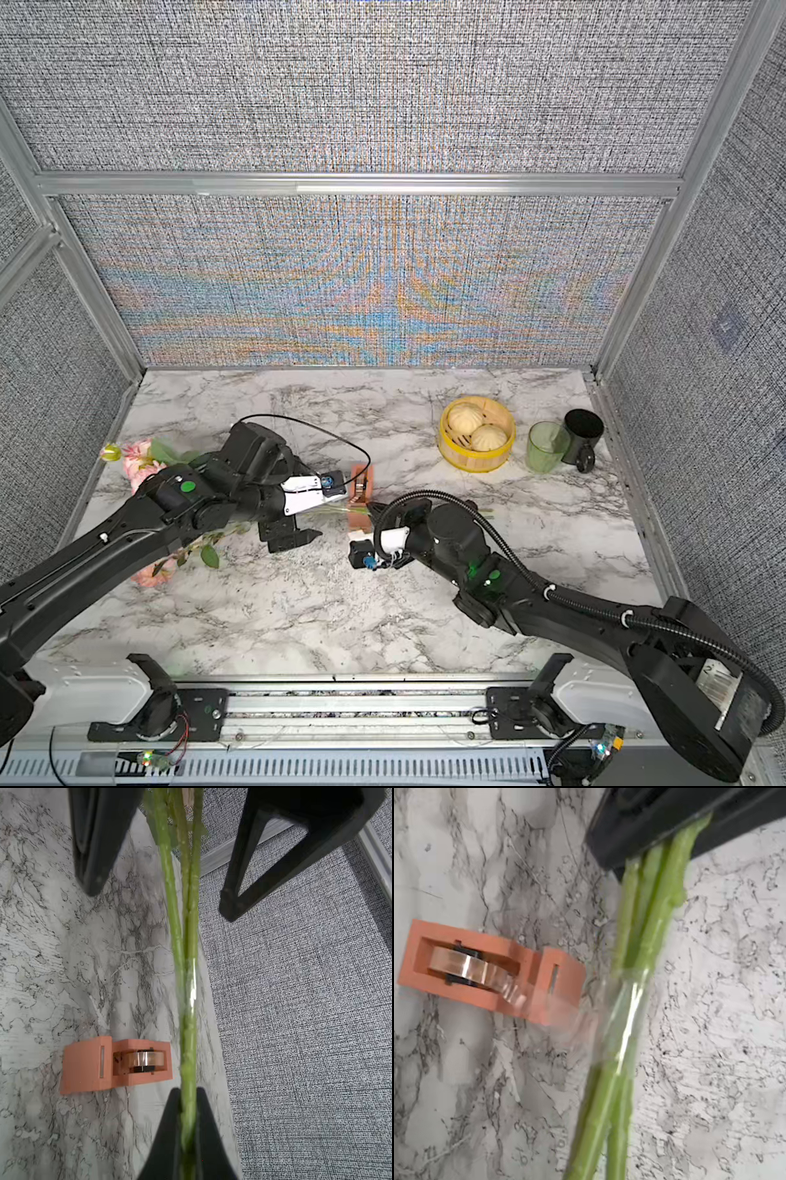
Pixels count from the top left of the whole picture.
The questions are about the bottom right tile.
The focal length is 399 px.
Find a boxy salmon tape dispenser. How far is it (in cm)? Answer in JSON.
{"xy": [417, 963], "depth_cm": 26.2}
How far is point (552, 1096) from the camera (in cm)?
27.7
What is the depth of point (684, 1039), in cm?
25.5
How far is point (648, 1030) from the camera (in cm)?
26.2
